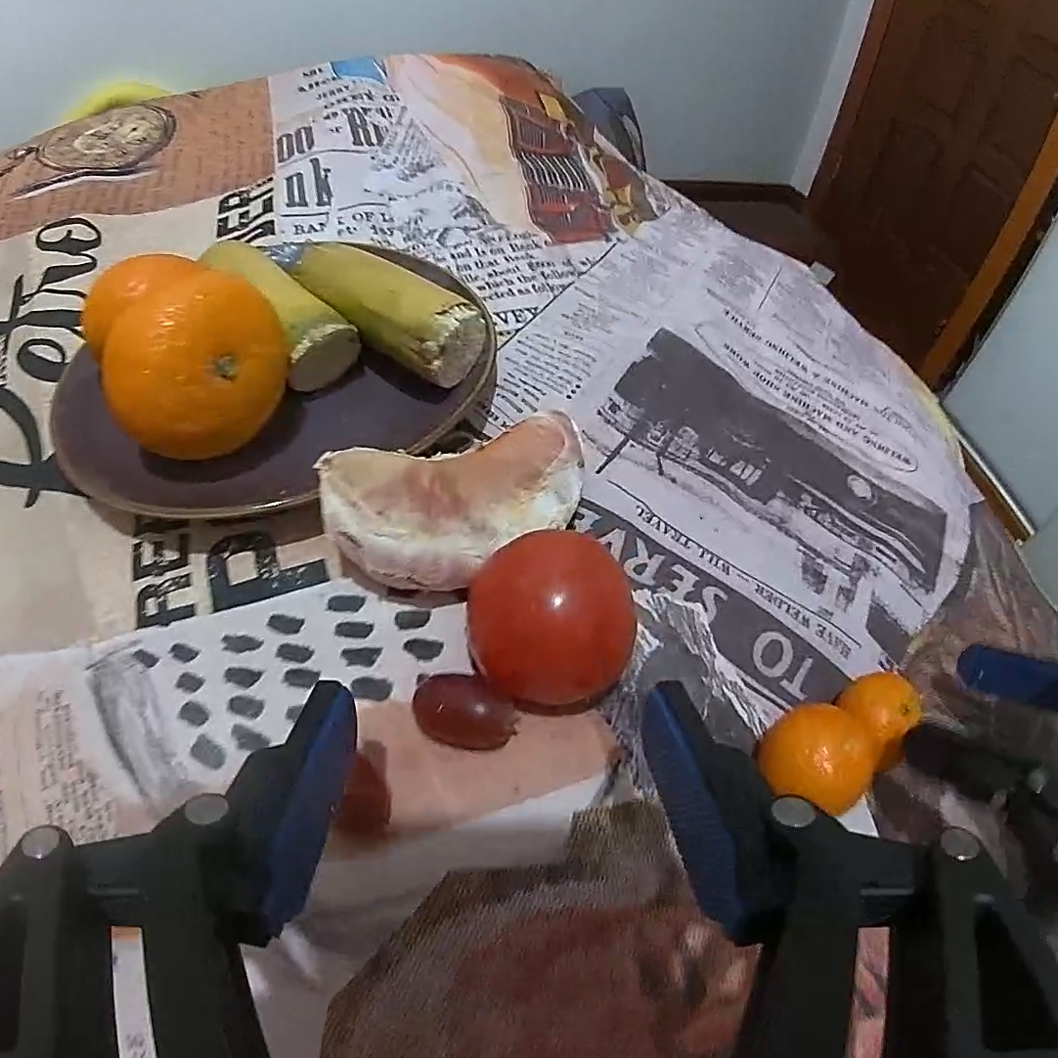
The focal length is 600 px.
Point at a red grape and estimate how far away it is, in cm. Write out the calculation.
Location: (463, 710)
Edge pixels: (411, 703), (517, 721)
Span in the image = sqrt((517 - 411)^2 + (721 - 703)^2) = 108 px
Physical span ≈ 2.9 cm
Depth = focal length * physical span / span in the image = 600 * 2.9 / 108 = 16.1 cm
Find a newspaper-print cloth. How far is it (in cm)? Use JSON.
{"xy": [744, 418], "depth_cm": 25.3}
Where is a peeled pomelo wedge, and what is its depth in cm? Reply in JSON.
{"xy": [445, 511], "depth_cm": 17.8}
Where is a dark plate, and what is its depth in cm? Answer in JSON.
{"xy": [392, 413], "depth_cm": 22.5}
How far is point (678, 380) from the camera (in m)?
0.260
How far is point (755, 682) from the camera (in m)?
0.184
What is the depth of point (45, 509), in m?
0.186
